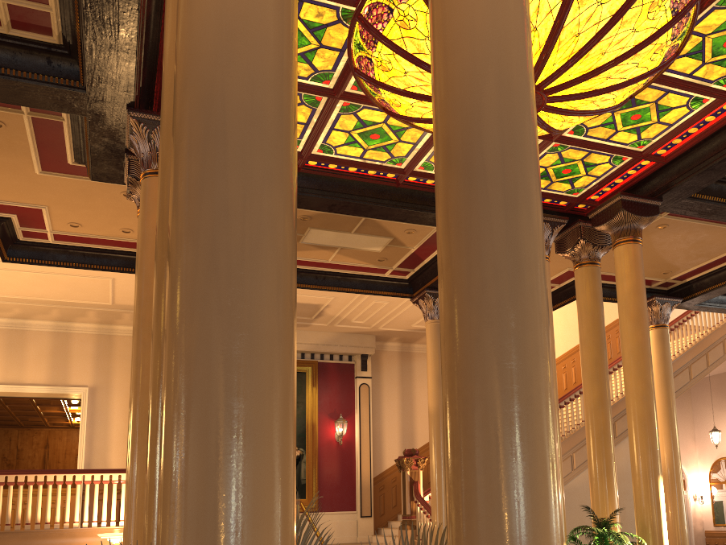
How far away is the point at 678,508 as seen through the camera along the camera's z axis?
11.5 meters

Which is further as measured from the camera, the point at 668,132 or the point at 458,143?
the point at 668,132

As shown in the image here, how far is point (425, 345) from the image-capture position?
57.5 ft

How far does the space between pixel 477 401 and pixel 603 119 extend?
6433 mm

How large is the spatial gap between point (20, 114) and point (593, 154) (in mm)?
6184

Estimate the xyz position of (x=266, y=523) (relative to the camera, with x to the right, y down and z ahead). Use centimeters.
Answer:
(-23, 61, 166)

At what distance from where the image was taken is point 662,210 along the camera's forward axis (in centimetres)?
919

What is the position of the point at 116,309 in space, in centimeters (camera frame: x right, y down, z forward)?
(-484, 76, 1421)

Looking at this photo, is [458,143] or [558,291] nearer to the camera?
[458,143]

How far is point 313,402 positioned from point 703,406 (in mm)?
11610

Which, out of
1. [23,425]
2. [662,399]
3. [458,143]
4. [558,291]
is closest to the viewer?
[458,143]

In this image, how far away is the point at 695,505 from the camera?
18.7 meters

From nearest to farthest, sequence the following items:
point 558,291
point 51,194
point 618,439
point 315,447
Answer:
point 51,194 → point 558,291 → point 618,439 → point 315,447

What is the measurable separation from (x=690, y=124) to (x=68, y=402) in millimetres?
13365

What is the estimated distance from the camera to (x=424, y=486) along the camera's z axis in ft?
53.6

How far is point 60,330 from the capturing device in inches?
589

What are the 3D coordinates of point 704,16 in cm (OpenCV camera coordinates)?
(289, -216, 623)

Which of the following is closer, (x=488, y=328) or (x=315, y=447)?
(x=488, y=328)

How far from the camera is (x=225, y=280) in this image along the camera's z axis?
5.98 ft

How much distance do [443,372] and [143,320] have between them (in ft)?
16.0

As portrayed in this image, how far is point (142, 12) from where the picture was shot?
583cm

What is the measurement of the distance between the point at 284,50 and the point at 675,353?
53.6 ft

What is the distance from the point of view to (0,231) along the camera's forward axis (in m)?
9.96
